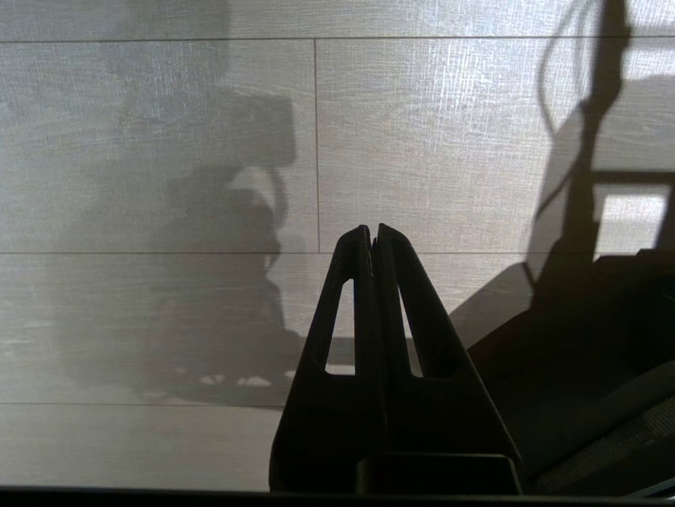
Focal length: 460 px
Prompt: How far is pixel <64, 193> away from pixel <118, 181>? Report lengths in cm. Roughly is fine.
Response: Estimated: 6cm.

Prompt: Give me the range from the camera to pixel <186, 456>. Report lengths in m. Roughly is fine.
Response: Pixel <186, 456> sits about 0.57m away.

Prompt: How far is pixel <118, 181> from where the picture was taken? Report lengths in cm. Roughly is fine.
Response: It's roughly 43cm from the lens.

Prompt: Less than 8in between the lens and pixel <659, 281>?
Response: No

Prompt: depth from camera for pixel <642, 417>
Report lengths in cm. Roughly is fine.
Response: 29cm, roughly.

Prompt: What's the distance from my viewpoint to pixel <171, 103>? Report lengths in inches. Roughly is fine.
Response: Maybe 16in.

